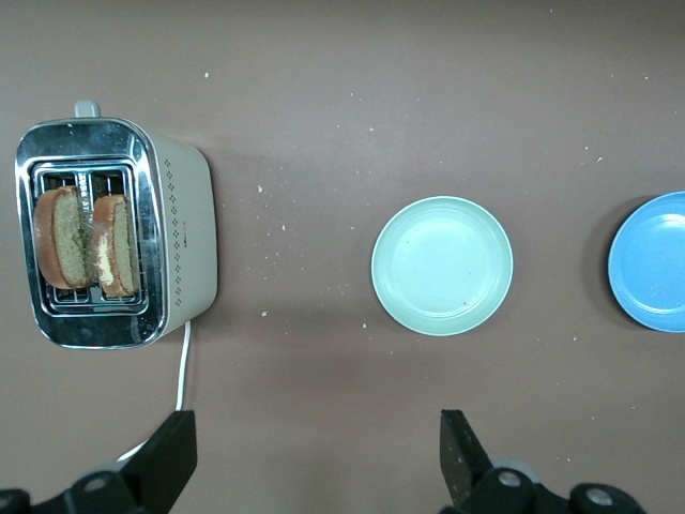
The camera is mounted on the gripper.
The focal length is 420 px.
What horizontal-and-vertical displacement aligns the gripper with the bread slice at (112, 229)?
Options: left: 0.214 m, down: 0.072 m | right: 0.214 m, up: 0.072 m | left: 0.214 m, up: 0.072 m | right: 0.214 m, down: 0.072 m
left: 0.214 m, up: 0.072 m
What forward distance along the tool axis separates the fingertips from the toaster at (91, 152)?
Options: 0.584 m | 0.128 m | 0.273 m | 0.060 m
0.273 m
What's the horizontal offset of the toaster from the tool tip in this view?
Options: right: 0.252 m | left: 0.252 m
left: 0.252 m
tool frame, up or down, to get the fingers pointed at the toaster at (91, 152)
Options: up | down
up
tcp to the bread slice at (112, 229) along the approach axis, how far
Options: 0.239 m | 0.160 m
0.239 m
